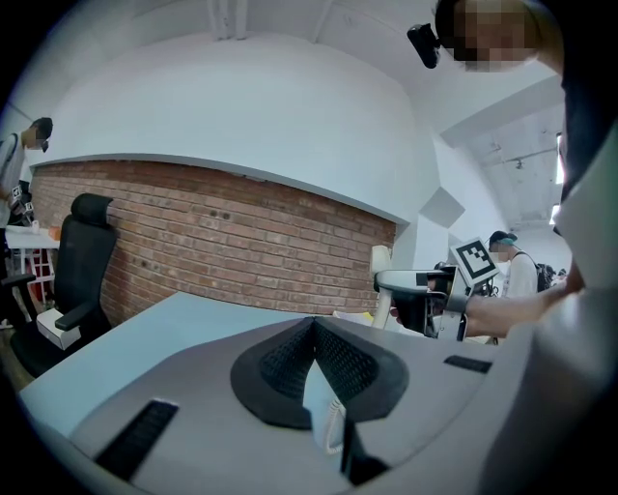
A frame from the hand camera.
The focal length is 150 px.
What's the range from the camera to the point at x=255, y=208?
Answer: 28.5 in
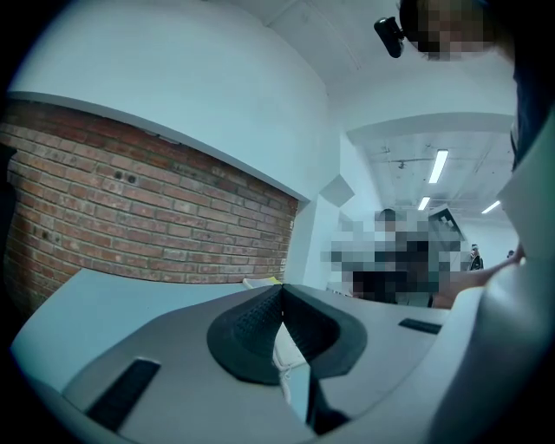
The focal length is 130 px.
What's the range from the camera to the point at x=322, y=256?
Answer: 40.9 in
